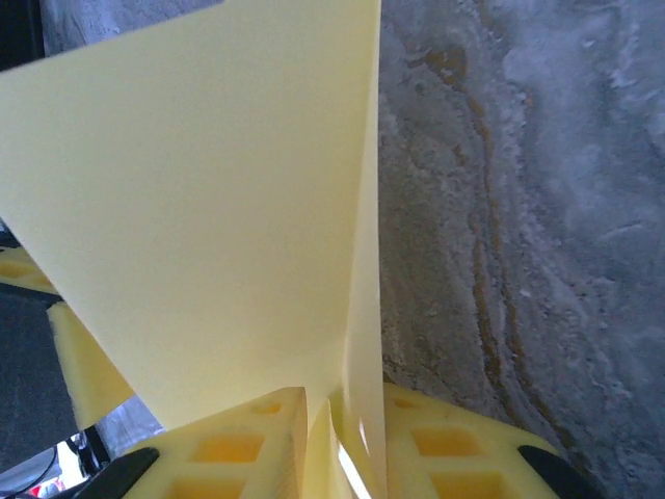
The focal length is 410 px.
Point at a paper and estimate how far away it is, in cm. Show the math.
Pixel: (188, 158)
Endpoints: (26, 248), (377, 243)
Apparent span = sqrt((377 - 26)^2 + (248 - 243)^2) = 351 px
Real span ≈ 8.3 cm
Distance from the camera = focal length * real span / apparent span = 410 * 8.3 / 351 = 9.7 cm
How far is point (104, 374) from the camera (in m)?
0.11
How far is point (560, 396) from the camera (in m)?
0.08
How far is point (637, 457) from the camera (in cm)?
7.0
